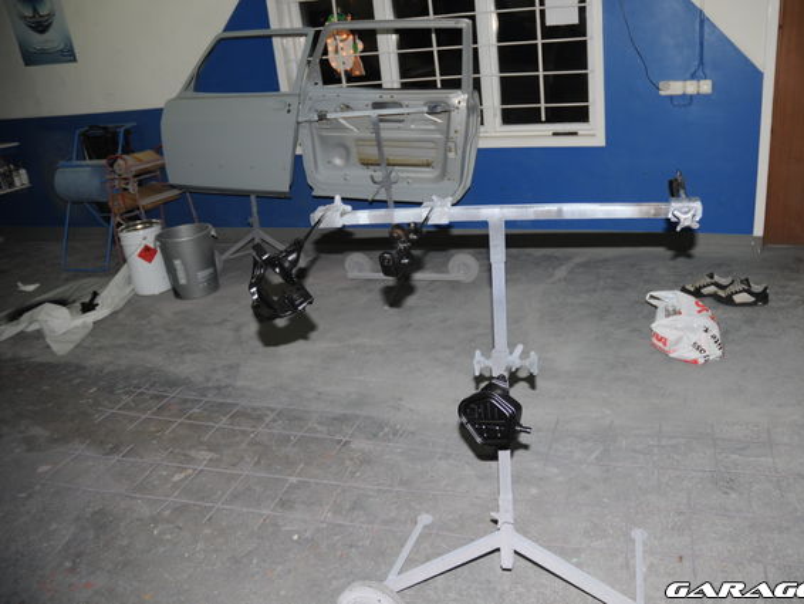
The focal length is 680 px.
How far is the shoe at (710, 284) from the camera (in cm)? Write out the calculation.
Opposite edges: (680, 287), (733, 282)
Actual size across the line of sight ≈ 29.5 cm
Apparent size = √((733 - 680)² + (287 - 282)²) = 53 px
Distance = focal length × actual size / apparent size = 680 × 29.5 / 53 = 378.5 cm
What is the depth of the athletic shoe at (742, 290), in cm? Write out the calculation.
Opposite edges: (716, 293), (769, 293)
Actual size across the line of sight ≈ 28.5 cm
Apparent size = 769 - 716 = 53 px
Distance = focal length × actual size / apparent size = 680 × 28.5 / 53 = 365.7 cm
